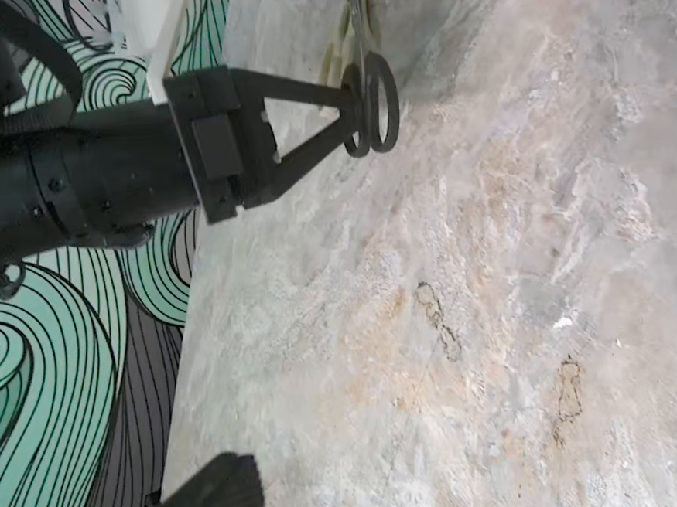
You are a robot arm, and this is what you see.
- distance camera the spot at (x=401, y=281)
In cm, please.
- The depth is 35 centimeters.
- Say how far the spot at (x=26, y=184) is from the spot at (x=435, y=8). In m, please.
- About 0.23 meters apart.
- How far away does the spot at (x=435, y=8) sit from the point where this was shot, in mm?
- Estimated at 326 millimeters.
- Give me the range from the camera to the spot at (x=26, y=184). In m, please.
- Roughly 0.28 meters.
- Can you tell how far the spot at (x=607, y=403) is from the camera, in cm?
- Estimated at 22 centimeters.
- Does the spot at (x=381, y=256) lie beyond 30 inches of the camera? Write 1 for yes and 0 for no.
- 0
